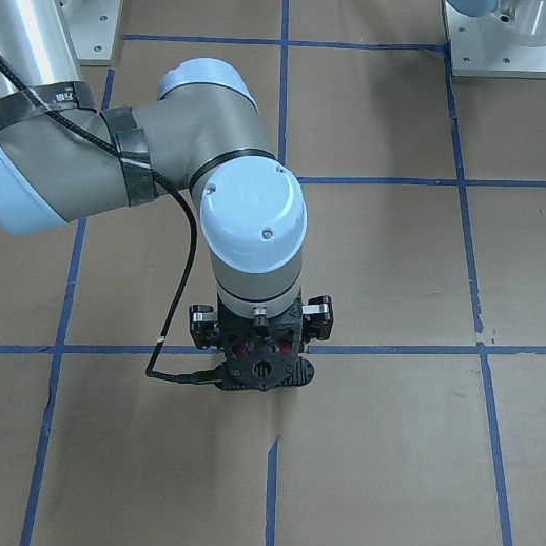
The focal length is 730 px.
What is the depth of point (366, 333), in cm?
86.9
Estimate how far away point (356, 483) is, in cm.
78.3
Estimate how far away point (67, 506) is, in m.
0.76
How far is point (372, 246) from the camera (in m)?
0.93
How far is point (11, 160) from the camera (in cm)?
54.8
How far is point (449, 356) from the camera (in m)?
0.86
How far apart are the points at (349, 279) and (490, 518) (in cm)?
31.3
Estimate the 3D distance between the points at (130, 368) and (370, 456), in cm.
28.8
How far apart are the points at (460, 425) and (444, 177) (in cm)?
33.5
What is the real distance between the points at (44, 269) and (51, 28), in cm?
41.0
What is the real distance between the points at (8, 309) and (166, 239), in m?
0.20
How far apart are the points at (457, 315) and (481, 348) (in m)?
0.05
